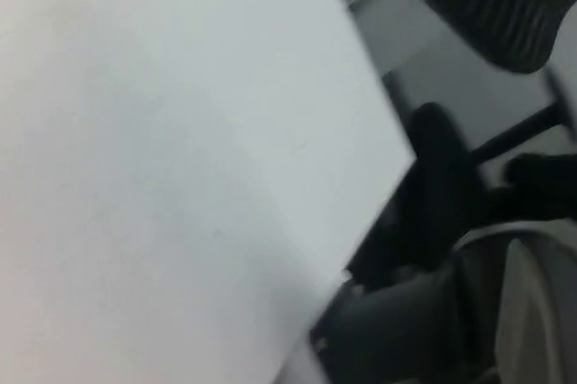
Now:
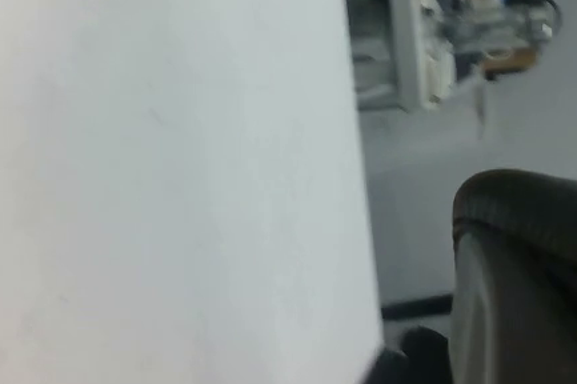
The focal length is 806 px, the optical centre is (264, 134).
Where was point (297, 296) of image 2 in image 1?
[294, 128]
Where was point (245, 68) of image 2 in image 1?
out of view
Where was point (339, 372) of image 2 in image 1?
[372, 184]
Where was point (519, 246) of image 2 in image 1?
on the gripper
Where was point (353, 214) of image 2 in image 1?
[346, 47]
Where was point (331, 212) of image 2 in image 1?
[314, 51]
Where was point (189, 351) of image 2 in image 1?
[174, 187]
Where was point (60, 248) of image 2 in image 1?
out of view
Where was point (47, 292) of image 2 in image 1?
out of view
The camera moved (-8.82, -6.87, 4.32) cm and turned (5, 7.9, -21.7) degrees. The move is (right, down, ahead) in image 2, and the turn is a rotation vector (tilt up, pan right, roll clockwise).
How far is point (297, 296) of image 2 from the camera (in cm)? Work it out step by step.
Same point in image 1: (294, 128)
Lens distortion: small
Corrected for the turn = (294, 128) rotated by (-5, -7.9, 21.7) degrees = (172, 188)
Disparity in x = 172 - 297 = -125 px
Pixels from centre = 172 - 264 = -92 px
Depth = (focal length * move right - pixels from centre * move ahead) / disparity = (806 * (-8.82) - (-92) * 4.32) / (-125) = (-7108.92 - (-397.44)) / (-125) = -6711.48 / (-125) = 53.7 cm
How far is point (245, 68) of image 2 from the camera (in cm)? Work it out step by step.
Same point in image 1: out of view, so can't triangulate
Estimated depth: about 48.5 cm
